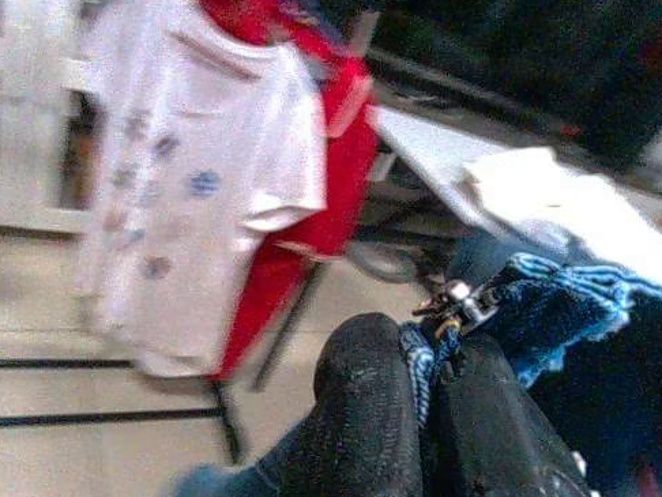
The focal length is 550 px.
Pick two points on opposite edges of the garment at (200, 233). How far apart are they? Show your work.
Physical span ≈ 55.7 cm
Endpoints: (197, 373), (207, 18)
Span in the image = √((207 − 197)² + (373 − 18)²) = 355 px
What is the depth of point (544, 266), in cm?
9.2
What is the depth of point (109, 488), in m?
0.90
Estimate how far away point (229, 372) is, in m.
1.00
